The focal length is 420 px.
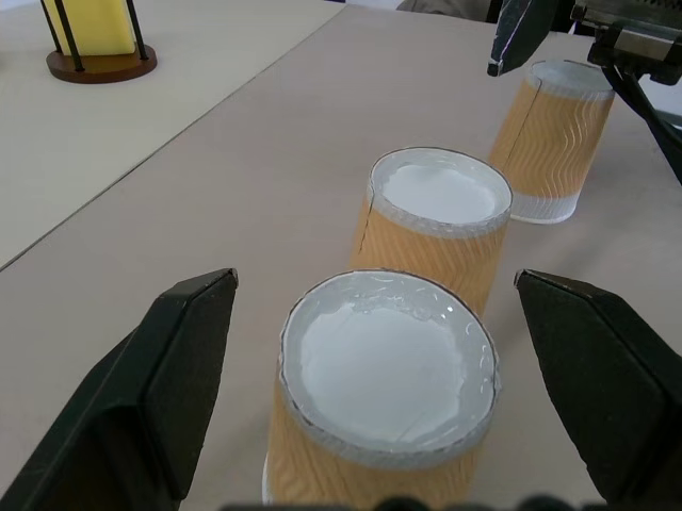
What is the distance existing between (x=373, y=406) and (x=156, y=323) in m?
0.05

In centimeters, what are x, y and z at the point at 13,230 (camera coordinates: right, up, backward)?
(-19.3, 1.6, -24.3)

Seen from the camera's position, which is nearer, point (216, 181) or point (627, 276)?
point (627, 276)

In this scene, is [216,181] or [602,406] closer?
[602,406]

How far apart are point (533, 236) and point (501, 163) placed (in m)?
0.05

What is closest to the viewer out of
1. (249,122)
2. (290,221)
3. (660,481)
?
(660,481)

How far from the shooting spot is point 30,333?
0.19 metres

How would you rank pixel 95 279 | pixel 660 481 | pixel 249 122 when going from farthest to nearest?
1. pixel 249 122
2. pixel 95 279
3. pixel 660 481

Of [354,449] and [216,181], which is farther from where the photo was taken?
[216,181]

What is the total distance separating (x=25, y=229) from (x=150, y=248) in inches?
3.09

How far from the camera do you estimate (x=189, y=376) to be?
0.236 ft

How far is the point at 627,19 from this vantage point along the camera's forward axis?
0.17 meters

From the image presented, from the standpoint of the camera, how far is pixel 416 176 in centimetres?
16.3

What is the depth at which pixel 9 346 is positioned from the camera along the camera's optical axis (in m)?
0.19

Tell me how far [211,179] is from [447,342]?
0.24 m

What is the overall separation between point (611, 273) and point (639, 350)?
8.51 inches

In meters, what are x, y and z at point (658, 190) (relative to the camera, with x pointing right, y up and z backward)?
(0.246, 0.053, -0.321)

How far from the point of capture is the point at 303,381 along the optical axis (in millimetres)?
94

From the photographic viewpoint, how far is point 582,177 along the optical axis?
0.26 meters

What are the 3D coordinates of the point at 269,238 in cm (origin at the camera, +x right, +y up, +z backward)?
(-4.3, 1.1, -25.1)

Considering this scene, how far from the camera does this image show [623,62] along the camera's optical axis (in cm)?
17.5

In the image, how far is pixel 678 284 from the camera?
245 millimetres
